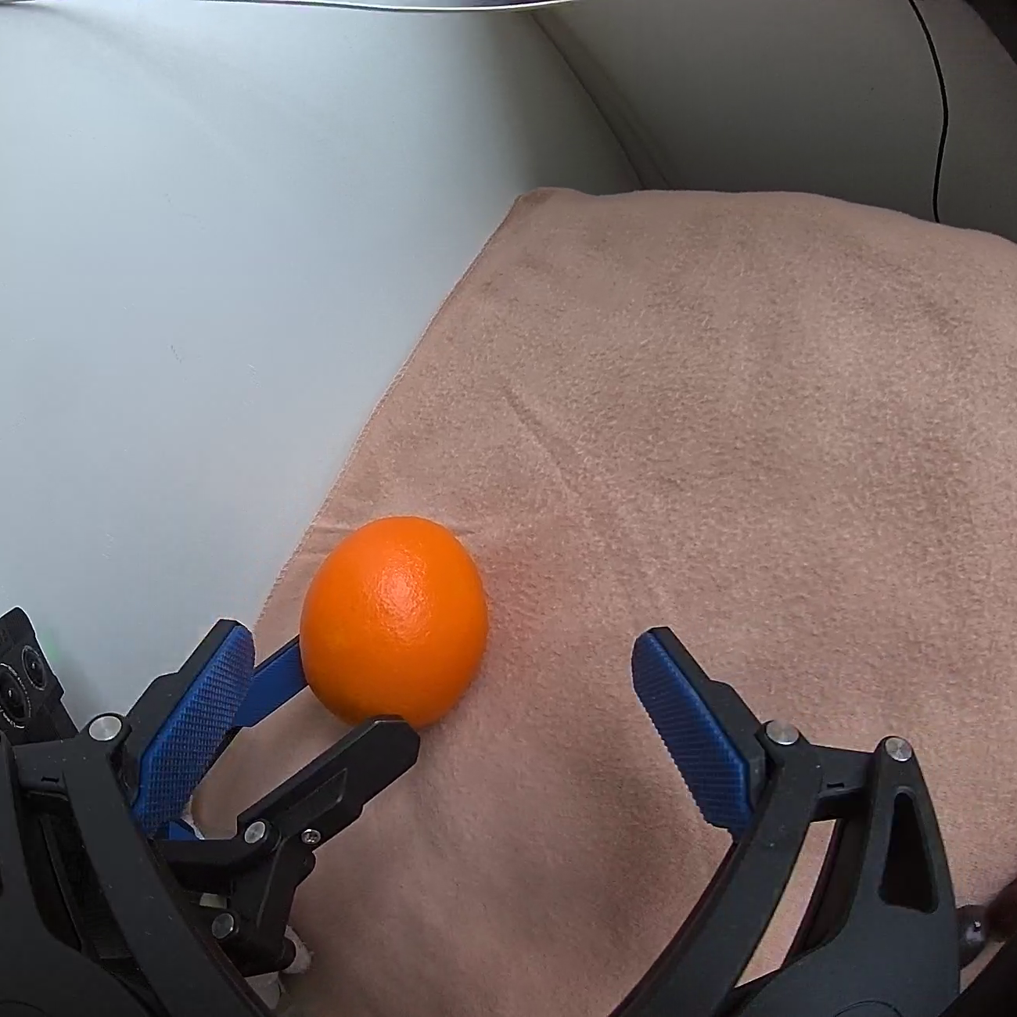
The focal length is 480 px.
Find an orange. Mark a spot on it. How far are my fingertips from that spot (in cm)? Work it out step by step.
Where the fingertips would meet: pixel (443, 627), depth ≈ 12.9 cm
Orange: pixel (395, 642), depth ≈ 13.5 cm
Forward = object depth − fingertip depth = 13.5 − 12.9 = 0.6 cm
Right of the fingertips ≈ -1.4 cm
Down from the fingertips ≈ 0.7 cm
Distance = √(forward² + right² + down²) = √(0.6² + (-1.4)² + 0.7²) = 1.7 cm
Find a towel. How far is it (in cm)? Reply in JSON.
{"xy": [749, 431], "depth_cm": 13.1}
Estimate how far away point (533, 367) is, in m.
0.20
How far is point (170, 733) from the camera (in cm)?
6.7
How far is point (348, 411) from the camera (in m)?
0.24
